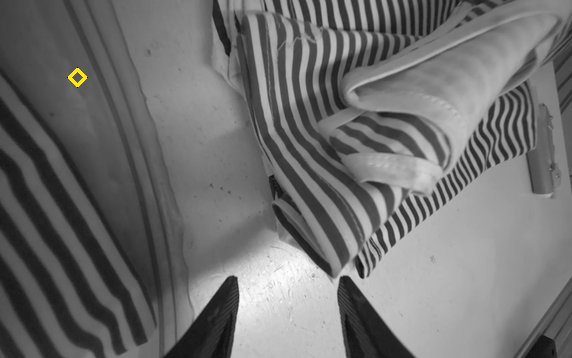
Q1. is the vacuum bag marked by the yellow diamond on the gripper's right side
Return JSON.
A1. {"estimate": false}

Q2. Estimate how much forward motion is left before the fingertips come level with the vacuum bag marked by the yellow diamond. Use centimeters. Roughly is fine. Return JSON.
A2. {"estimate_cm": 5}

